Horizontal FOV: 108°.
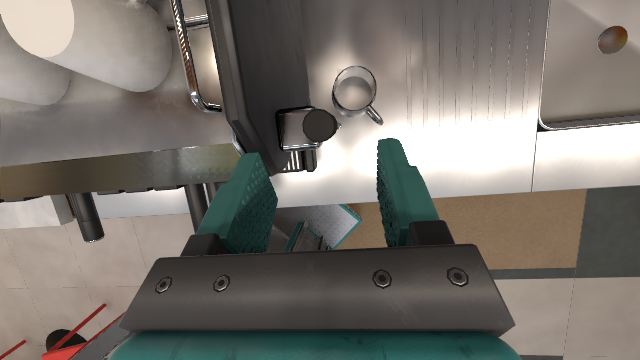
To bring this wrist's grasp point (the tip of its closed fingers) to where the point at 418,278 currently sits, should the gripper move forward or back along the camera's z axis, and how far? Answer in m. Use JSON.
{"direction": "back", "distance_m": 0.074}

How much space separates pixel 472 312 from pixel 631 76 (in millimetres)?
847

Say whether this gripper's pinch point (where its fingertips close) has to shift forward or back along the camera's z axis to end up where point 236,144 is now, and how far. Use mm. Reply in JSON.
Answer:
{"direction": "forward", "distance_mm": 49}

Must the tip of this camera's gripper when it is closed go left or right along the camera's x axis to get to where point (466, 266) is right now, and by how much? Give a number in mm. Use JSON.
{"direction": "right", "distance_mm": 35}

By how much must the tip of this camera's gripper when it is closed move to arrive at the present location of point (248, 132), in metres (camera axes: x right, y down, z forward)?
(-0.053, -0.030, 0.038)

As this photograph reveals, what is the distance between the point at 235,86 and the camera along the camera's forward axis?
154 millimetres

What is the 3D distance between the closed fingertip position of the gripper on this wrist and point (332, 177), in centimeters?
38.8

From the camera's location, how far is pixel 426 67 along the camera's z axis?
44.9 centimetres

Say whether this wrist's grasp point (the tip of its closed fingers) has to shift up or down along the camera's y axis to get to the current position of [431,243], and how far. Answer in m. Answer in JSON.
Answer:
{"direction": "down", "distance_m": 0.023}

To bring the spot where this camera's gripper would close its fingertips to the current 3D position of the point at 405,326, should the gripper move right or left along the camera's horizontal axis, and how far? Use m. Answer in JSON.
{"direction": "right", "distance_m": 0.018}

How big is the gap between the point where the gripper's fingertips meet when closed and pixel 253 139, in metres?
0.073

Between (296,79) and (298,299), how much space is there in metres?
0.327

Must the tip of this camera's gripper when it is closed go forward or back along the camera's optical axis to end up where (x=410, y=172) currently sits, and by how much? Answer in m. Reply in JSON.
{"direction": "back", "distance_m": 0.038}

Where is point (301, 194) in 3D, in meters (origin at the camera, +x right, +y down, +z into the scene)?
(-0.042, 0.033, 0.535)

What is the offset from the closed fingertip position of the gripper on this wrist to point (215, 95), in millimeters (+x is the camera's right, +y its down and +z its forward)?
(-77, -58, 40)

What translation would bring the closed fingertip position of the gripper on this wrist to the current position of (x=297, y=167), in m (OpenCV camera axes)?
(-0.044, -0.020, 0.314)

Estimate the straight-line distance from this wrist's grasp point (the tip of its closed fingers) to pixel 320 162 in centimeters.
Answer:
38.4

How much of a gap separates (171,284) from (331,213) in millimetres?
1341

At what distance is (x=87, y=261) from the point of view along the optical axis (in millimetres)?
1864

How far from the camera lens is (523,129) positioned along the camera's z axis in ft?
1.493
